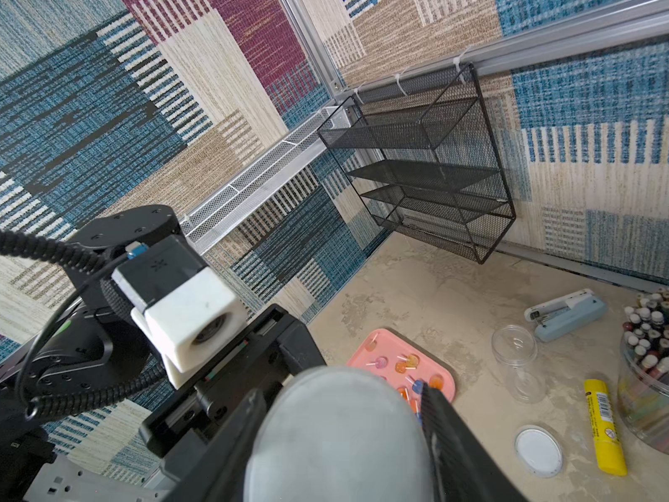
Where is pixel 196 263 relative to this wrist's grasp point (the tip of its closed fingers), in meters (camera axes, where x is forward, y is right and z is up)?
(0.039, -0.068, 0.044)

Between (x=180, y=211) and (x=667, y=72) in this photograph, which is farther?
(x=180, y=211)

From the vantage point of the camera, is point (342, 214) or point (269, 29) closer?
point (269, 29)

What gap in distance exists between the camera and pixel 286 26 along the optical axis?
64.2 cm

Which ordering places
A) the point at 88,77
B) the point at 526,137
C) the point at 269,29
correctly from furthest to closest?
the point at 269,29, the point at 88,77, the point at 526,137

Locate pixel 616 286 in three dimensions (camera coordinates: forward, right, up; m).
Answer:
(0.457, 0.474, -0.056)

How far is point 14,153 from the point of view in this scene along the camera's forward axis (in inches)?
19.21

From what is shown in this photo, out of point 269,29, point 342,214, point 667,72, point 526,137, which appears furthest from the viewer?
point 342,214

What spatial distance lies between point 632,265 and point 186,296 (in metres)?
0.66

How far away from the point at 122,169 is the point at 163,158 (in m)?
0.07

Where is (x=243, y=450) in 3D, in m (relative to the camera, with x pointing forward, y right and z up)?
(0.072, -0.023, -0.046)

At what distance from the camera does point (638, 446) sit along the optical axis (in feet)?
1.08

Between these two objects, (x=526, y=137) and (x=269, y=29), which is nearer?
(x=526, y=137)

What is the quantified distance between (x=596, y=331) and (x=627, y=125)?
28.1 centimetres

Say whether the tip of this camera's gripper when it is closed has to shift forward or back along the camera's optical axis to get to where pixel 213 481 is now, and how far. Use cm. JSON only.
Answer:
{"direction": "back", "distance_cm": 3.4}

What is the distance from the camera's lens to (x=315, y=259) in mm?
838

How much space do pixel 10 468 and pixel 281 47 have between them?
76.9 centimetres

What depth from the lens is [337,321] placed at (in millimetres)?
744

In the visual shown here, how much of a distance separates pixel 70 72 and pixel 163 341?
623 mm

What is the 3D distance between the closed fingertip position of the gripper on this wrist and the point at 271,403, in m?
0.12

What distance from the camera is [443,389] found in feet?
1.60

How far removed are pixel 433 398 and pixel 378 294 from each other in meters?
0.66

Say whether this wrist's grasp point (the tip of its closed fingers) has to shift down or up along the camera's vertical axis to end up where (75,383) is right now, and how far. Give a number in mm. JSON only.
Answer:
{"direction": "down", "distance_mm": 42}

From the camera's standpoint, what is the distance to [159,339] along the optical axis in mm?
124

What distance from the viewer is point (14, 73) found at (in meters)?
0.47

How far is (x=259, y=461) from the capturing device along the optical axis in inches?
2.96

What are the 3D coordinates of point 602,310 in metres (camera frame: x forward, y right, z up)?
(0.425, 0.418, -0.086)
